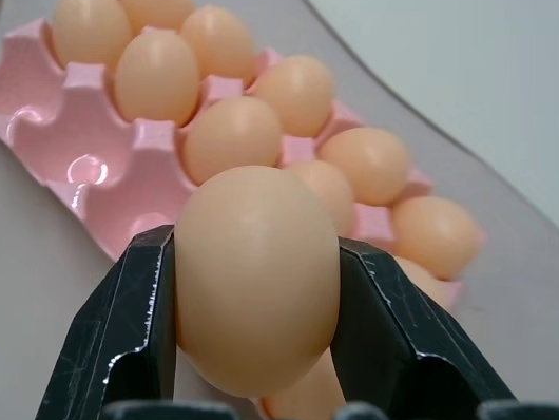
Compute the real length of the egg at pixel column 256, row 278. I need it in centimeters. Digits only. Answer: 5.0
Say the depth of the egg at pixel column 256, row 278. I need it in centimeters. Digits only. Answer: 7.9
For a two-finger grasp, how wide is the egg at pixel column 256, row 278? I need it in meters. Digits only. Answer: 0.033
